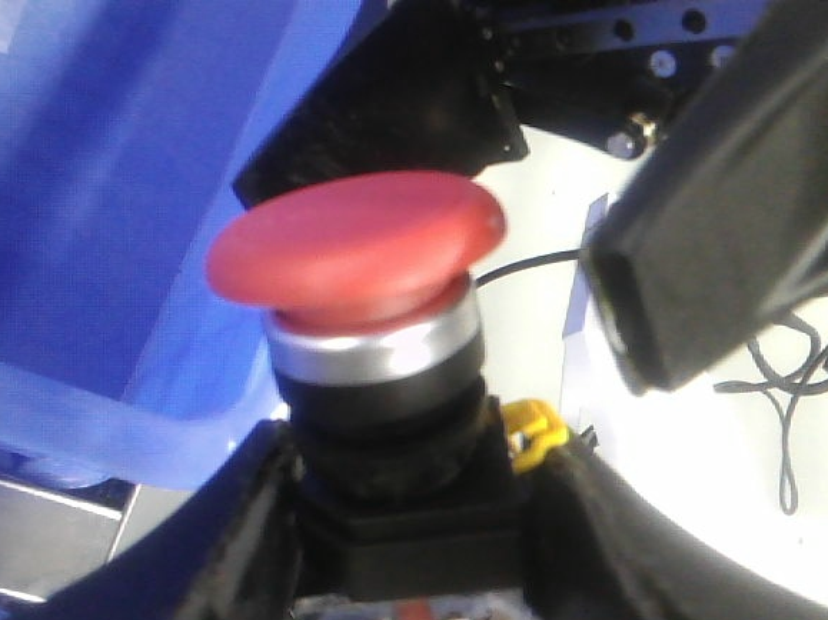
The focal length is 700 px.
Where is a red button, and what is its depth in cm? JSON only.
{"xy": [358, 249], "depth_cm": 8.2}
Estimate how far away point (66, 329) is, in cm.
30.5
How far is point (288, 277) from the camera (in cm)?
8.2
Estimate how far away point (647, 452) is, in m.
0.489
